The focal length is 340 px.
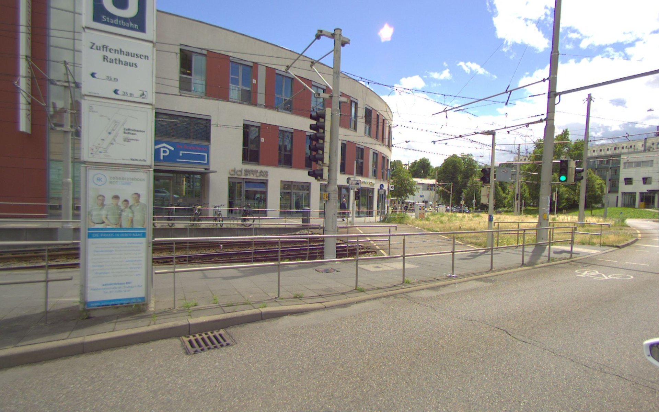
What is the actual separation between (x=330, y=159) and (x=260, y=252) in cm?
446

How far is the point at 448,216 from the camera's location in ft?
94.3

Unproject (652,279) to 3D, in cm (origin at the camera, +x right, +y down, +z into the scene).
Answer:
(687, 146, 724)

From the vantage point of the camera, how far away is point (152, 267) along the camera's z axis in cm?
704

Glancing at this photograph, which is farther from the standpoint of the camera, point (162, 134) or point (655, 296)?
point (162, 134)

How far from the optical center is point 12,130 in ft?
55.9

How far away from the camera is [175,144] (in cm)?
2146

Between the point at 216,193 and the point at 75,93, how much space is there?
19602 millimetres

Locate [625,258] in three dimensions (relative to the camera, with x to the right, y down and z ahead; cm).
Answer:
(860, 140, 991)

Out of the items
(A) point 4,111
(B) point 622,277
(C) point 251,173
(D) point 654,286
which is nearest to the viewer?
(D) point 654,286

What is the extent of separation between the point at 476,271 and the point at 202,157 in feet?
63.5

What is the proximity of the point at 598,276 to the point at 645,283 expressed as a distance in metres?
0.76

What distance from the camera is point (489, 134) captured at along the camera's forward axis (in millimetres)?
11849

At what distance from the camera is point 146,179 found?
4.26 meters

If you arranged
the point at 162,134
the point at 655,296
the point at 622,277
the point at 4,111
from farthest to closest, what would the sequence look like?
1. the point at 162,134
2. the point at 4,111
3. the point at 622,277
4. the point at 655,296

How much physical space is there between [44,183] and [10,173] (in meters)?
1.39

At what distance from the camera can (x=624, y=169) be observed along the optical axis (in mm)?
79002

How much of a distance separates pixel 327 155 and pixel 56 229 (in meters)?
11.9

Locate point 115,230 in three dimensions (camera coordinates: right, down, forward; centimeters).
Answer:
(-269, 27, 419)

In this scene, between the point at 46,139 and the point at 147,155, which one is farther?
the point at 46,139

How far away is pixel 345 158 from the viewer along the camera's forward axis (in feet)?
102

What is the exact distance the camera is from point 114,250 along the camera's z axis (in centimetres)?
420

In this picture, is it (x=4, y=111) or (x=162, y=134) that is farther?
(x=162, y=134)
